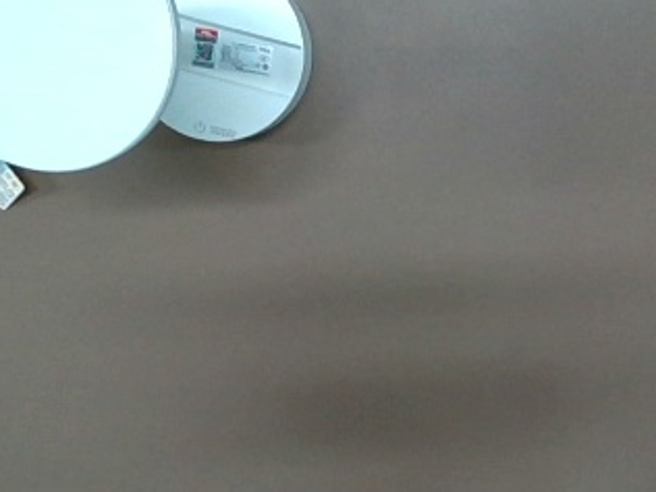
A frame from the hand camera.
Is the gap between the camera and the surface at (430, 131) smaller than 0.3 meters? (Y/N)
N
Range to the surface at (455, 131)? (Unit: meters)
0.56 meters
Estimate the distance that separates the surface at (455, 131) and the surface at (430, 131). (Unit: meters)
0.02 meters
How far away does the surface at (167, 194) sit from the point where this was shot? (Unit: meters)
0.60 meters
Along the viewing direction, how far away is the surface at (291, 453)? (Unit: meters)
0.63 meters
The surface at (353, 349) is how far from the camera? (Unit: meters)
0.60 meters
